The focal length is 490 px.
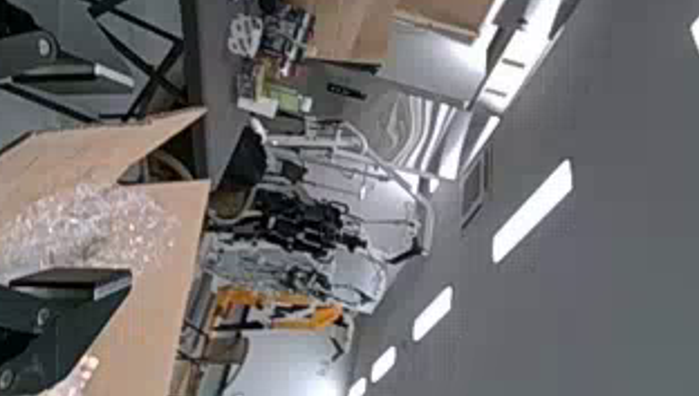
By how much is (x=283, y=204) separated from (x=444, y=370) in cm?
306.6

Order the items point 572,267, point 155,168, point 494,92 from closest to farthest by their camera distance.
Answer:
point 155,168 < point 572,267 < point 494,92

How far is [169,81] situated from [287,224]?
1572 mm

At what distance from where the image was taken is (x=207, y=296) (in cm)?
524.2

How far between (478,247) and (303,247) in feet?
7.83

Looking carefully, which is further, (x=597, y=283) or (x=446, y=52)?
(x=446, y=52)

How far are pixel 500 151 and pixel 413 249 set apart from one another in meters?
2.38

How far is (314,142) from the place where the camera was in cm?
343.0

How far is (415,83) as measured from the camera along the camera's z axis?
451.0 cm

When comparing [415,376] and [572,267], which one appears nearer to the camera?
[572,267]

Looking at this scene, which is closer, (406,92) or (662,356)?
(662,356)

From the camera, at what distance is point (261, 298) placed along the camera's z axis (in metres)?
6.34

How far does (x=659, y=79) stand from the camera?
9.157ft

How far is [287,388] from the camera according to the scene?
8.89 meters

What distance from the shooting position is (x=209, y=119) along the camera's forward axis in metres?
1.06

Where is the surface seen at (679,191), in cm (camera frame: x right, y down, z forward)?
(162.8, -3.5, 242.3)

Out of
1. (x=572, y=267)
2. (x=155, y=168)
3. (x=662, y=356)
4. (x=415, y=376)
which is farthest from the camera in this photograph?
(x=415, y=376)

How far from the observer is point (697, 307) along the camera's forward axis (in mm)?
2153

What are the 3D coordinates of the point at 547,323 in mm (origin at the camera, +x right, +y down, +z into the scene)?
(1335, 845, 3331)

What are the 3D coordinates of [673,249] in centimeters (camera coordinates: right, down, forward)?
(155.4, 24.6, 237.0)

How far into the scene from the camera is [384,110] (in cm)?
477.0

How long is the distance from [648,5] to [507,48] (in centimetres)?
106.2

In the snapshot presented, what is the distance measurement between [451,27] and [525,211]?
169.8 cm
